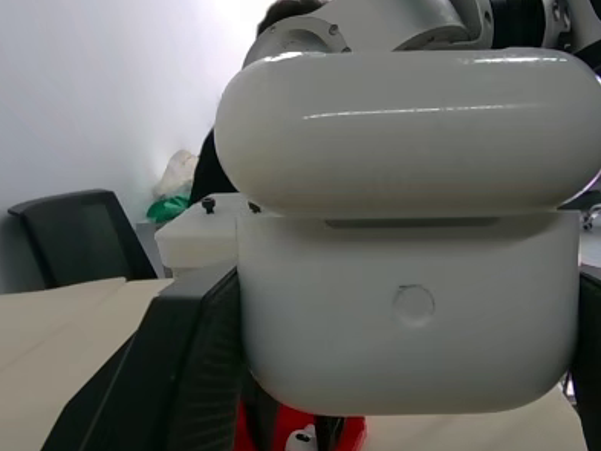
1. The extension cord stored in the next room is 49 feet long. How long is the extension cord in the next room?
49 feet
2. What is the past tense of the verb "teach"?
Taught
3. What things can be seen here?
A white case, dark gripper fingers, a pale tabletop, a dark chair, part of a robot arm, a green and whitish bundle, and something red are in view.
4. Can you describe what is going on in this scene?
A glossy white case with rounded edges is held up close between dark gripper fingers. Behind it are a pale tabletop, a dark chair against a light wall, and part of a white robot arm. Something red shows below the case.
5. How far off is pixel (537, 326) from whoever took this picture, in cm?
8.0 cm
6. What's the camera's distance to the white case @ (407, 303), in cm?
8.4 cm
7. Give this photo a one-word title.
Gripped
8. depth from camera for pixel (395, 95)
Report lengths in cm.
7.5 cm
